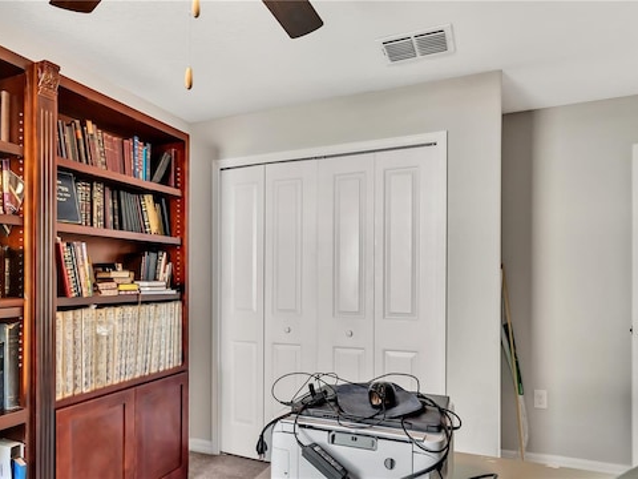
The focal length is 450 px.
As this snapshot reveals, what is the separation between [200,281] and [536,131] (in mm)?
2456

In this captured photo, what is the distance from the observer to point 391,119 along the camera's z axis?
105 inches

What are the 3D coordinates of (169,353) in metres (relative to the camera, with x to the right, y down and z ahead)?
(-0.85, 0.65, 2.56)

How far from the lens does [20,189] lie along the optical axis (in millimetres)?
1805

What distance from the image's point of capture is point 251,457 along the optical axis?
9.66 ft

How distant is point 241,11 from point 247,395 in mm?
2272

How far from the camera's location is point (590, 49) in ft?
7.18

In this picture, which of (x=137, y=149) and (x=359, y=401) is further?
(x=137, y=149)

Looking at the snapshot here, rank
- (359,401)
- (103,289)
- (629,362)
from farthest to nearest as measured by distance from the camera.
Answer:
(629,362) > (103,289) > (359,401)

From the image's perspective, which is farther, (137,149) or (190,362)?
(190,362)

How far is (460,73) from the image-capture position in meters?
2.46

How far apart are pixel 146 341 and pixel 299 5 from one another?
1.83 m

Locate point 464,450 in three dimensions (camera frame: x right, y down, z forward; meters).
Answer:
(0.77, 1.12, 2.42)

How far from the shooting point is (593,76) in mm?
2486

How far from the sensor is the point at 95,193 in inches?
89.8

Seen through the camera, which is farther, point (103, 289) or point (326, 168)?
point (326, 168)

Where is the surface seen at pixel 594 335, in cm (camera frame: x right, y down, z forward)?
(168, 59, 279)

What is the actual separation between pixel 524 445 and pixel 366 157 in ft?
6.45

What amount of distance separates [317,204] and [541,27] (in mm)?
1465

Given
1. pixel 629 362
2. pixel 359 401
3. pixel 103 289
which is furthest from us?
pixel 629 362

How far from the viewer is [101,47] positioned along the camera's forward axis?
2.12 meters

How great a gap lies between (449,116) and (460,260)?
798 millimetres

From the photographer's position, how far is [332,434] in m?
0.90
